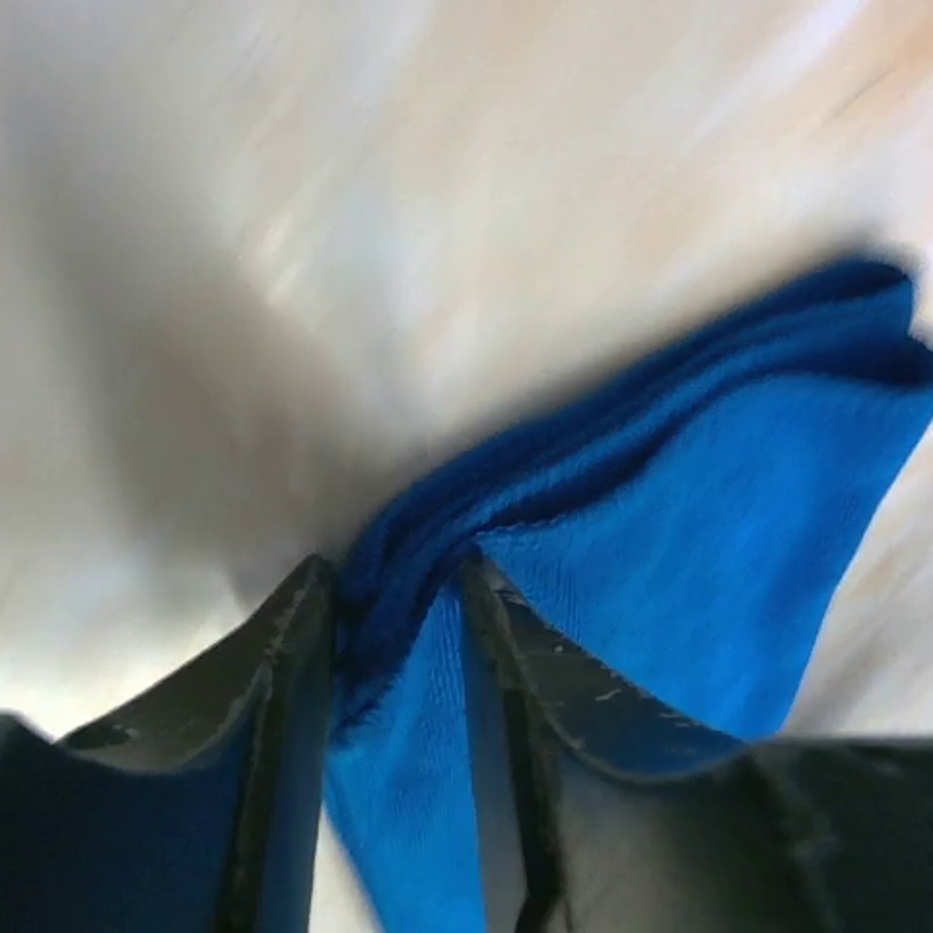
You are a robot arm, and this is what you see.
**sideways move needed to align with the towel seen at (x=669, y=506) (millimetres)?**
For the towel seen at (x=669, y=506): 57 millimetres to the right.

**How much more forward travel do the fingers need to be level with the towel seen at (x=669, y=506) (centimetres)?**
The towel seen at (x=669, y=506) is 2.6 centimetres ahead.

